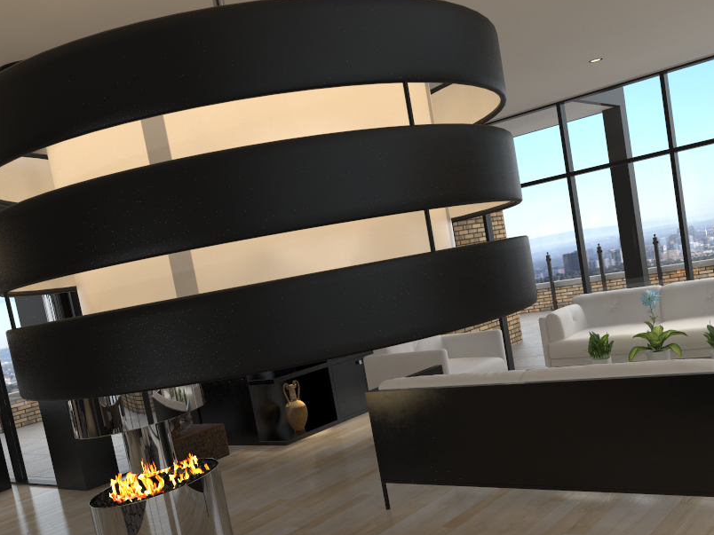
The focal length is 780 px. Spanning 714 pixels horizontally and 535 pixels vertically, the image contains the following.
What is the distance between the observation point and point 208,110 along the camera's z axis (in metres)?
0.64

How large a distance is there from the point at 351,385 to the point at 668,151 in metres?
3.71

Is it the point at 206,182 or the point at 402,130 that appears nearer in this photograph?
the point at 206,182

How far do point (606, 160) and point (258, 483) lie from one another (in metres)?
4.54

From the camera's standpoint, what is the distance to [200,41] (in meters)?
0.57

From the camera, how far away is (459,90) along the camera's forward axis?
0.94m

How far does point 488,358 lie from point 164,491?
3.57 meters

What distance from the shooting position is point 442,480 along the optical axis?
4.42 metres

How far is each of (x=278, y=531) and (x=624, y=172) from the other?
16.3 ft

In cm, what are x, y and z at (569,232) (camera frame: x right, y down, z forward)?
(214, -34, 805)

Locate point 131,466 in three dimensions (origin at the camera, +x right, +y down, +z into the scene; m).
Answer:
(-1.17, 1.03, 3.95)

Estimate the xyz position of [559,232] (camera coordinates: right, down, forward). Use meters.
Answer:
(2.06, -0.35, 8.11)

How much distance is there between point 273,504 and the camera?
525cm

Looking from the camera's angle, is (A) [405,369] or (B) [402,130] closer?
(B) [402,130]

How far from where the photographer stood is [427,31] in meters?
0.64

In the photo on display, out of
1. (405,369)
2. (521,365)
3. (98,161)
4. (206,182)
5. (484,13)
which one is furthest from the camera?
(521,365)

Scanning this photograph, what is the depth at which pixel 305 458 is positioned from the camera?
21.3 ft

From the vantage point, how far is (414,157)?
2.02 ft

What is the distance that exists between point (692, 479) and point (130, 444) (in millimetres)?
2830

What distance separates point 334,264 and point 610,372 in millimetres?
3438

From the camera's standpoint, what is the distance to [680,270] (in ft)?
24.3

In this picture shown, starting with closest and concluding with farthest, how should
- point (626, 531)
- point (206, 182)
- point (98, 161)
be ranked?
point (206, 182) → point (98, 161) → point (626, 531)

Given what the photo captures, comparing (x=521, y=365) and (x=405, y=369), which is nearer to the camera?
(x=405, y=369)
